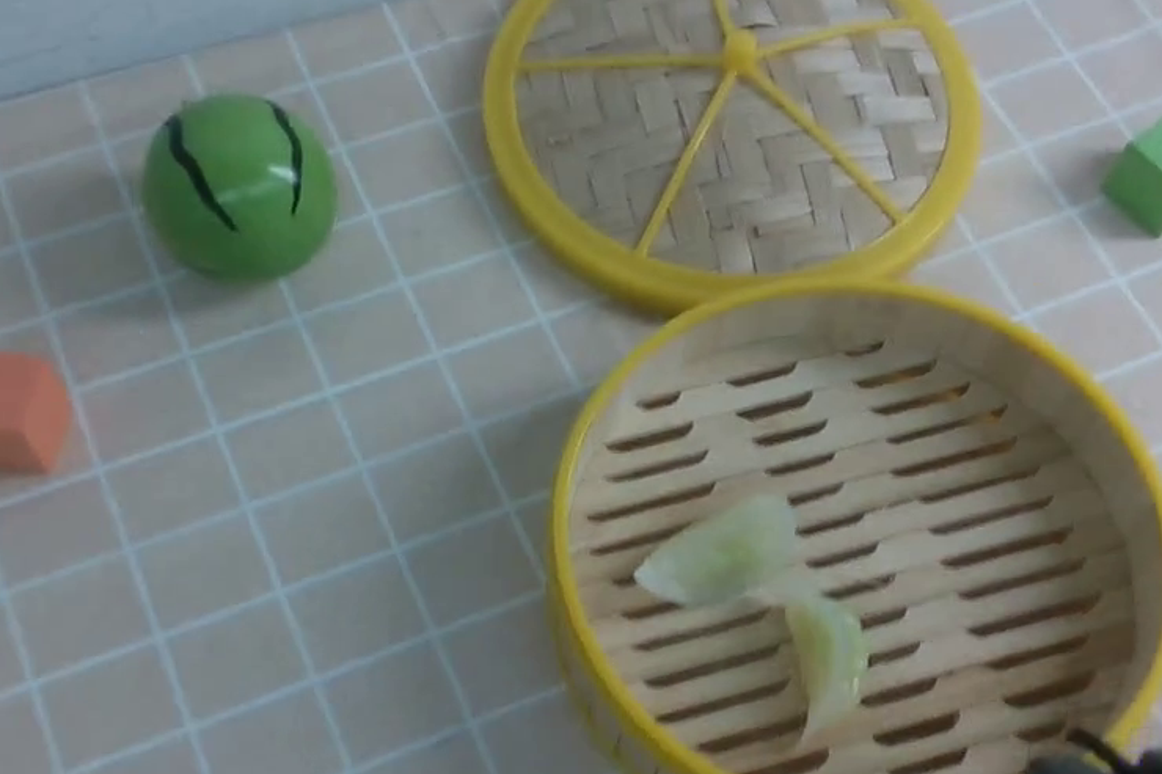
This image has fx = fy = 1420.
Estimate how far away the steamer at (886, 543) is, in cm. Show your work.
Real size ≈ 22.5 cm
Endpoints: (609, 754), (1097, 383)
Size in pixels = sqrt((1097 - 609)^2 + (754 - 383)^2) = 613 px
Distance from the camera = focal length * real size / size in pixels = 1420 * 22.5 / 613 = 52.1 cm
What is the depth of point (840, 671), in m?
0.515
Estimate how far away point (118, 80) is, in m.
0.671
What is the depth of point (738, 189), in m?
0.632
